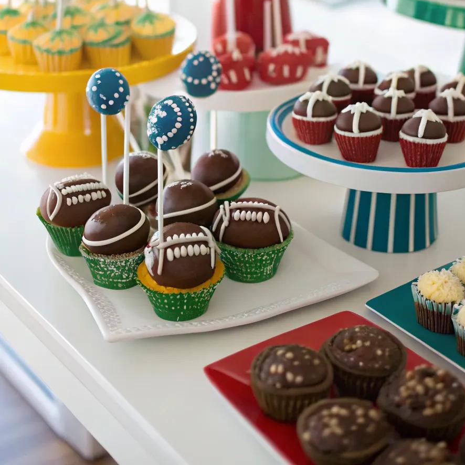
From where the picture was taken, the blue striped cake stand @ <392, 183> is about 1129 millimeters away.
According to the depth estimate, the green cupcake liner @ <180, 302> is 1066 millimeters from the camera.
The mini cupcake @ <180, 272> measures 67 millimeters across.
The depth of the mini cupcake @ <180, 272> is 1059 millimeters.
